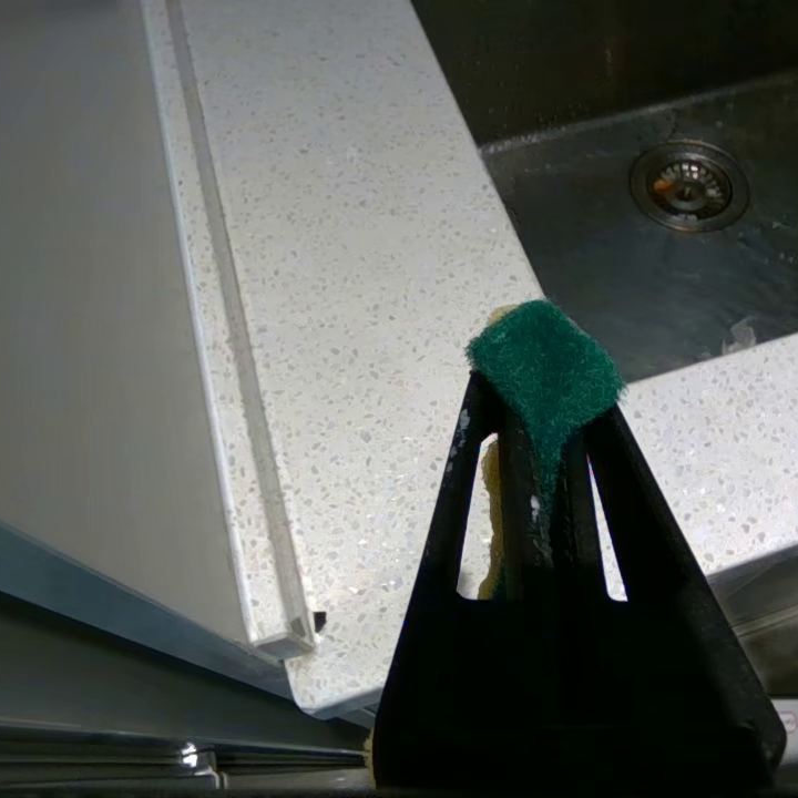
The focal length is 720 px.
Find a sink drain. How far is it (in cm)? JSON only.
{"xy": [689, 181], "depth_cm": 72.9}
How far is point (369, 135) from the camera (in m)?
0.422
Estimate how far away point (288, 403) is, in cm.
33.9
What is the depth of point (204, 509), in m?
0.250
